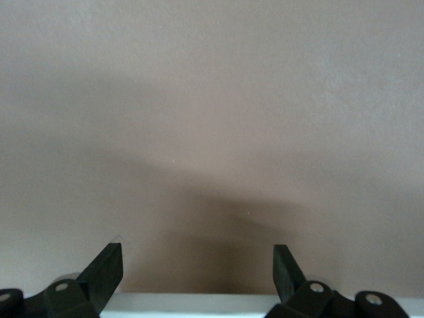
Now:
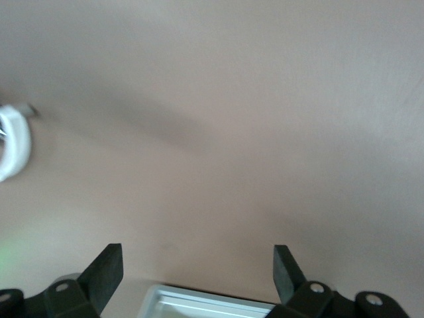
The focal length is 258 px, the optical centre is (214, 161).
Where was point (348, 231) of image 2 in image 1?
[346, 175]
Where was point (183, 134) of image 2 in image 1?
[104, 79]
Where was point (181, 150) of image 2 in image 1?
[105, 101]
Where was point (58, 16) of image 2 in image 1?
out of view
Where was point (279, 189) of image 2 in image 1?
[243, 132]
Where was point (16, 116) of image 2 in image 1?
out of view
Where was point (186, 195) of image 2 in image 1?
[126, 164]
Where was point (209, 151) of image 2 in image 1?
[141, 96]
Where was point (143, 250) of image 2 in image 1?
[88, 254]
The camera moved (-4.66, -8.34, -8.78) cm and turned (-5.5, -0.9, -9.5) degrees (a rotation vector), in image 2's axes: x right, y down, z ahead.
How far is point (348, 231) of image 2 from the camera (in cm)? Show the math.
Same point in image 1: (346, 175)
Lens distortion: small
Without the rotation = (346, 175) rotated by (5.5, 0.9, 9.5) degrees = (348, 172)
Parallax in y = 172 − 231 = -59 px
Pixels from centre = 172 − 161 = 11 px
Depth = (focal length × move down − pixels from centre × move ahead) / parallax = (258 × (-8.34) − 11 × (-8.78)) / (-59) = (-2151.72 − (-96.58)) / (-59) = -2055.14 / (-59) = 34.8 cm
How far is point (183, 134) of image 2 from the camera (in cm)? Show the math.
Same point in image 1: (104, 79)
Lens distortion: small
Without the rotation = (104, 79) rotated by (5.5, 0.9, 9.5) degrees = (122, 34)
Parallax in y = 34 − 134 = -100 px
Pixels from centre = 34 − 161 = -127 px
Depth = (focal length × move down − pixels from centre × move ahead) / parallax = (258 × (-8.34) − (-127) × (-8.78)) / (-100) = (-2151.72 − 1115.06) / (-100) = -3266.78 / (-100) = 32.7 cm
